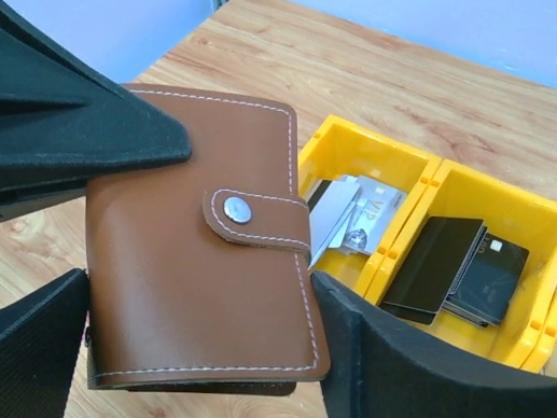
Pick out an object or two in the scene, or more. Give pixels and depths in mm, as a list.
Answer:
- brown leather card holder (195, 279): 131 mm

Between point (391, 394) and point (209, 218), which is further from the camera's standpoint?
point (209, 218)

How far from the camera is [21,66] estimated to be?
0.455 feet

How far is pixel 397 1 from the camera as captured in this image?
0.663 m

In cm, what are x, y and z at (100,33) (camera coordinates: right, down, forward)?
(-24.1, -23.8, 60.7)

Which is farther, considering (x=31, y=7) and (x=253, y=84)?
(x=253, y=84)

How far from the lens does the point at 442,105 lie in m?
0.613

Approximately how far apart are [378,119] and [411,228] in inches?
8.92

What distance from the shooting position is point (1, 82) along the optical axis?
13.4cm

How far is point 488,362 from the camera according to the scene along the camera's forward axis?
80 mm

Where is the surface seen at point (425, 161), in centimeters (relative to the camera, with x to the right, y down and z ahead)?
(13.7, -4.5, 46.3)

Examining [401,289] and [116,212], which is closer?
[116,212]

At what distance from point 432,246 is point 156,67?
45.5cm

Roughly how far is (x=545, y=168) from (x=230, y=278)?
520 millimetres

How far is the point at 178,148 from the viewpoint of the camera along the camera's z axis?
0.493 feet

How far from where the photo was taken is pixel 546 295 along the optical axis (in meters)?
0.379

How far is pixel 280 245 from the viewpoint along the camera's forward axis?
0.476 feet

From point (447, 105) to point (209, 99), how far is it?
0.510 metres
